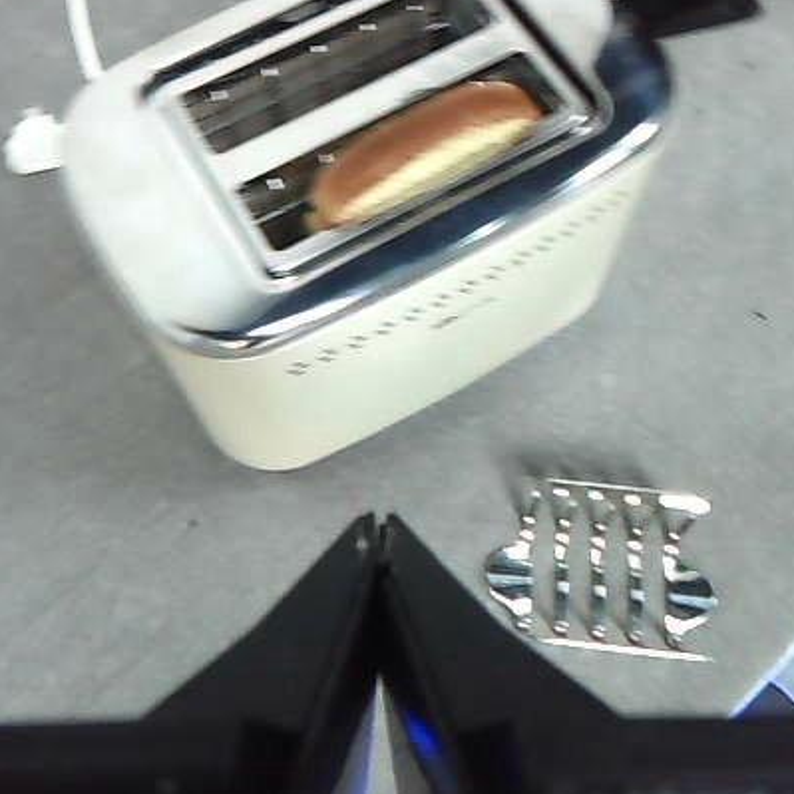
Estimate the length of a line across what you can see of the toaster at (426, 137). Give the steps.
Physical size ~ 24.0 cm
Edges: (134, 312), (619, 22)
Apparent size = sqrt((619 - 134)**2 + (312 - 22)**2) = 565 px
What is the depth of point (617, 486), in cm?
49.9
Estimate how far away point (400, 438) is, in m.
0.512
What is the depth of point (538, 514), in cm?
49.4
